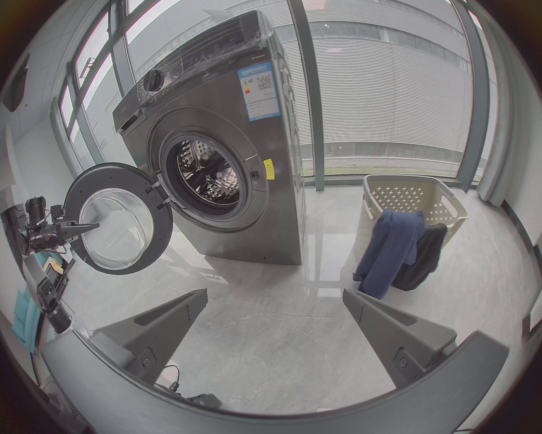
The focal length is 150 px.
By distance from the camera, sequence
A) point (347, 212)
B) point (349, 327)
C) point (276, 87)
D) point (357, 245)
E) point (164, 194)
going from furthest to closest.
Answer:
point (347, 212), point (357, 245), point (164, 194), point (349, 327), point (276, 87)

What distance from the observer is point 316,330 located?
445 mm

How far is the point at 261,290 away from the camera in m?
0.61

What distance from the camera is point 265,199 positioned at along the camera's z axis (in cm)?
43.0

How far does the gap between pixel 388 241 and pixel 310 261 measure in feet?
1.33

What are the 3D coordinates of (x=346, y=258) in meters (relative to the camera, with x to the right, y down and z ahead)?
(0.363, 0.203, 0.644)

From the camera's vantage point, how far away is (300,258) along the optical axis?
2.014 feet

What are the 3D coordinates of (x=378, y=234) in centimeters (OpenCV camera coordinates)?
(29.2, 5.0, 34.1)

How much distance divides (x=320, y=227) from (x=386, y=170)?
832 mm

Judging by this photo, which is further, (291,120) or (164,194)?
(164,194)

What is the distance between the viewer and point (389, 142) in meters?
0.85

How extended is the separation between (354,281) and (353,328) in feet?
0.65

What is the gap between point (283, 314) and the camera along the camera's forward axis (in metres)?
0.52

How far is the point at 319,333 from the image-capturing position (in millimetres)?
432

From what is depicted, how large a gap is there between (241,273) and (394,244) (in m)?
0.65

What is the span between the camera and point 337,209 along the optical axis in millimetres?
907

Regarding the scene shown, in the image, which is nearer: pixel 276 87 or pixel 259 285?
pixel 276 87

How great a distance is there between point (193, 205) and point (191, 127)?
319 millimetres

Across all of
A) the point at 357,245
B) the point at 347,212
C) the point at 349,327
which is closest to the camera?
the point at 349,327

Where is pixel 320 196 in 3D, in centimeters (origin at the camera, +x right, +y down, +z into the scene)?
(36.4, -14.2, 103.9)

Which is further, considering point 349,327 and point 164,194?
point 164,194

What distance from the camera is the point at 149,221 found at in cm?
47.0

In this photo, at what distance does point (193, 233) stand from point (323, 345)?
0.73 m
